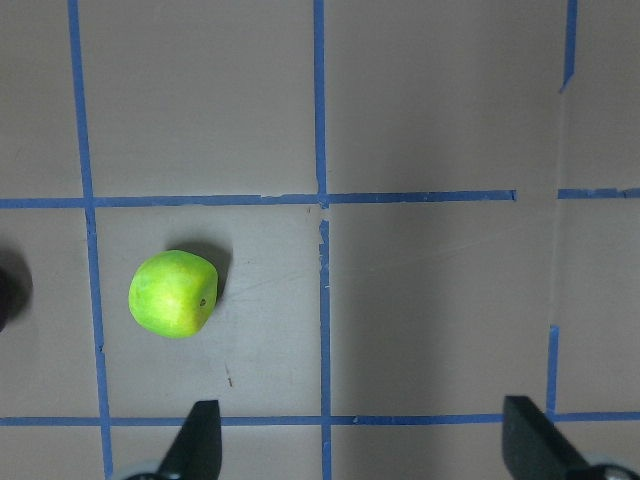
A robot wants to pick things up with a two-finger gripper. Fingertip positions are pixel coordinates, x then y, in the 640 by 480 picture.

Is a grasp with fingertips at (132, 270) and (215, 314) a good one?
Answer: Yes

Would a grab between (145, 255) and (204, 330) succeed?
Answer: Yes

